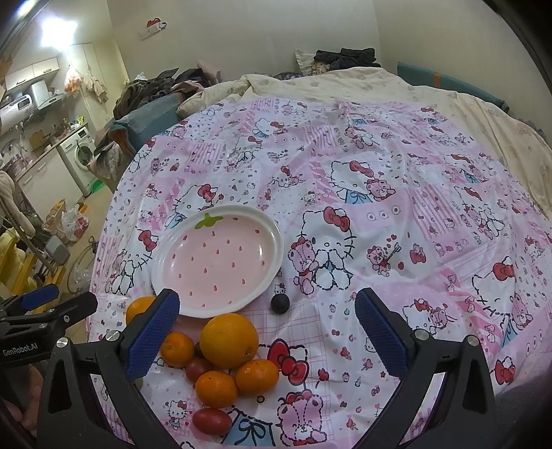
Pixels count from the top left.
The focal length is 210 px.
- dist the surface at (x=222, y=247) to the surface at (x=88, y=215): 214.2 centimetres
- viewer distance to the surface at (x=417, y=305): 19.4 centimetres
- foreground pick, the surface at (x=234, y=392) vs the surface at (x=222, y=247): The surface at (x=234, y=392)
- shallower of the surface at (x=249, y=179) and the surface at (x=114, y=279): The surface at (x=114, y=279)
- deeper of the surface at (x=88, y=215) and the surface at (x=313, y=378): The surface at (x=88, y=215)
- Euclidean the surface at (x=249, y=179)–the surface at (x=313, y=378): 36.1 centimetres
